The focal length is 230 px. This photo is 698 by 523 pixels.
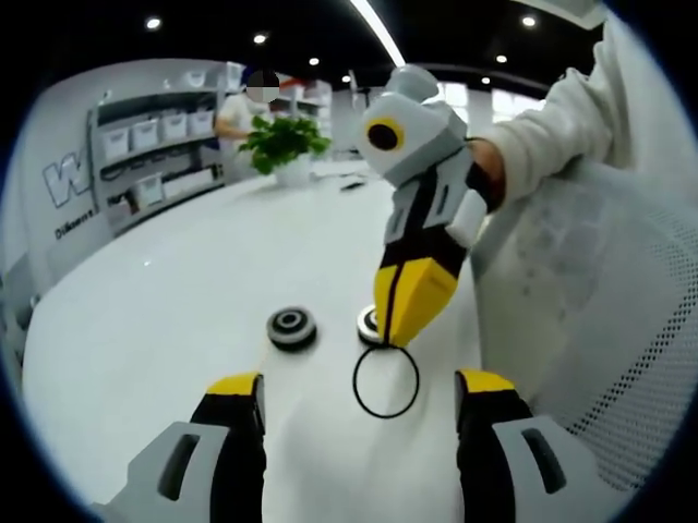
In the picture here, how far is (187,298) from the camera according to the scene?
247 mm

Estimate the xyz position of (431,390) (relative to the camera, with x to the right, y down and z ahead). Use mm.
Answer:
(55, 88, 143)

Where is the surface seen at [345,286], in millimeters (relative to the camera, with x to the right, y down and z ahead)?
(-11, 20, 261)

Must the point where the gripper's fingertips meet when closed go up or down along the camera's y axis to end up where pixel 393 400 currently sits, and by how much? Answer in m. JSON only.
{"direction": "down", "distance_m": 0.033}

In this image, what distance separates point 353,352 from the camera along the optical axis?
7.08 inches

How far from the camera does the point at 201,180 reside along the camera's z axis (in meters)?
2.050

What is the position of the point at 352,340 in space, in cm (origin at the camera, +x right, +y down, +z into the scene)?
(-0.2, 6.2, 19.1)

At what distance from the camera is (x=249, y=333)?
0.197 meters

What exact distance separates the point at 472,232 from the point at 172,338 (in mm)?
286

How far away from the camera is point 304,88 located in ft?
10.218

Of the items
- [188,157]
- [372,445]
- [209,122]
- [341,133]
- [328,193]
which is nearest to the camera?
[372,445]

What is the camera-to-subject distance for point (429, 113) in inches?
4.76

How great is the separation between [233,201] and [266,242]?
50.8 centimetres

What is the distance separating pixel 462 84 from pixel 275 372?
5805 millimetres

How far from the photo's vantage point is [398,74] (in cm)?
12.2

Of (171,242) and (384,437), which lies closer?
(384,437)

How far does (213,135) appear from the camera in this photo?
1.718 m

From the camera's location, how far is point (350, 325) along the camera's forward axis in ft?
0.679

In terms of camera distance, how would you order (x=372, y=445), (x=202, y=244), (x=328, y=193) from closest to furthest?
1. (x=372, y=445)
2. (x=202, y=244)
3. (x=328, y=193)

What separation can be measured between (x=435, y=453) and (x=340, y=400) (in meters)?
0.075

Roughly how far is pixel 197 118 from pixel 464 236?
249.1 cm

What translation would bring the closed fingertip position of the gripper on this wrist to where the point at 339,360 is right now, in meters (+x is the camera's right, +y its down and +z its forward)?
(-0.015, 0.014, 0.057)

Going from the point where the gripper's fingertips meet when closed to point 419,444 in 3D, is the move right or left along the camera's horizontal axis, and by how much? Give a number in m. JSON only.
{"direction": "right", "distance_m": 0.036}

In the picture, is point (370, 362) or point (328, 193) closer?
point (370, 362)

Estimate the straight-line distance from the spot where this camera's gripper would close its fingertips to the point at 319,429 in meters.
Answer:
0.053

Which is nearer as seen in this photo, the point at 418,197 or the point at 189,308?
the point at 418,197

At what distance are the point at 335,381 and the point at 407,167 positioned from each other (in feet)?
0.558
